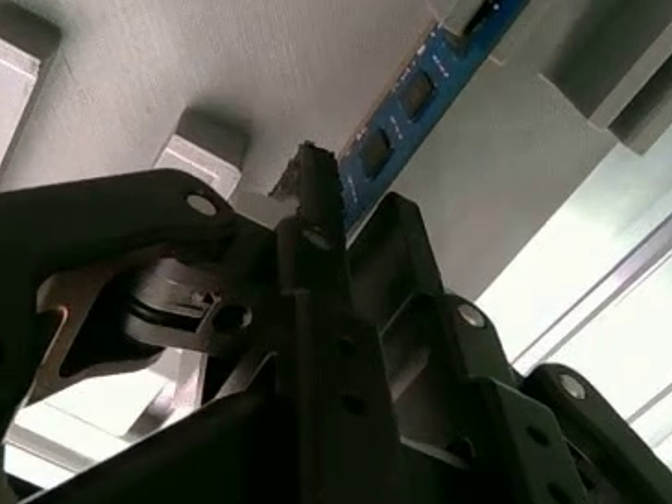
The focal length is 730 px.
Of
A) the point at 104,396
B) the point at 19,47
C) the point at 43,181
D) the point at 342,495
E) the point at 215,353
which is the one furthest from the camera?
the point at 104,396

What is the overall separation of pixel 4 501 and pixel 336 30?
0.118 meters

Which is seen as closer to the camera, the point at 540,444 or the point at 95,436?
the point at 540,444

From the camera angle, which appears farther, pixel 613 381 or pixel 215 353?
pixel 613 381

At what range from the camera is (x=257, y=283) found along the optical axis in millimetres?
118

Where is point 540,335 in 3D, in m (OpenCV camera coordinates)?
(0.058, 0.024, 0.211)

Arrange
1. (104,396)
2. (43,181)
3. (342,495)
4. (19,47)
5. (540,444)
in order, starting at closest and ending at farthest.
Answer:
(342,495) → (540,444) → (19,47) → (43,181) → (104,396)

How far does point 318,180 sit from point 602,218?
0.283 ft

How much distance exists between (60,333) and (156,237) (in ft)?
0.062

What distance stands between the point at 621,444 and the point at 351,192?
0.239 feet

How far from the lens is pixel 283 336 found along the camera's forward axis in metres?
0.100

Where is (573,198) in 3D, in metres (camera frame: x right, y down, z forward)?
(0.060, -0.013, 0.188)

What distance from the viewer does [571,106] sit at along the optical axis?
0.556 feet

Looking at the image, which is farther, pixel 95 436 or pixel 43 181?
pixel 95 436

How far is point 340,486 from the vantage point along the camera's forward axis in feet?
0.242

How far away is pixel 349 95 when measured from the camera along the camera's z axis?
165mm

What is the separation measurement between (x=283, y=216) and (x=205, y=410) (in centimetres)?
5.3

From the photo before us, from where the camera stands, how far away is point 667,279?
203 mm

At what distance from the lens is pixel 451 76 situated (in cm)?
14.0

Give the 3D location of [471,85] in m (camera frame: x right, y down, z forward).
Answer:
(0.030, -0.037, 0.166)

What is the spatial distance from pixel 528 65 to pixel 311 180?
58 millimetres

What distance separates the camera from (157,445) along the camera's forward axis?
78 mm

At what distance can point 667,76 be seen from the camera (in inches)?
5.68
